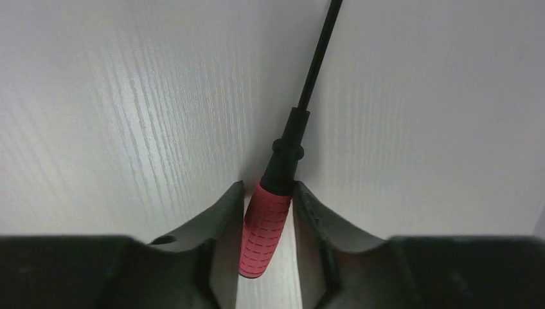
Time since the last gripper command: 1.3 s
> Guess how far the spot at x=257, y=244 is from the lens.
It's roughly 14.2 cm from the lens.
> Determine whether the spot at x=340, y=55 is positioned farther from the camera than the spot at x=386, y=161. Answer yes or no.
No.
> Could you tell me how far apart the spot at x=372, y=16 and the spot at x=28, y=84 really are?
I get 15.4 cm.
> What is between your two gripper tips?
the red and black handle of a thin tool
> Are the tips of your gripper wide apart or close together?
close together
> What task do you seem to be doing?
Gripping a screwdriver-like tool by its handle.
> How far does the camera sit from the screwdriver at x=265, y=232?
It's roughly 14.0 cm from the lens.
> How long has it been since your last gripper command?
1.3 s
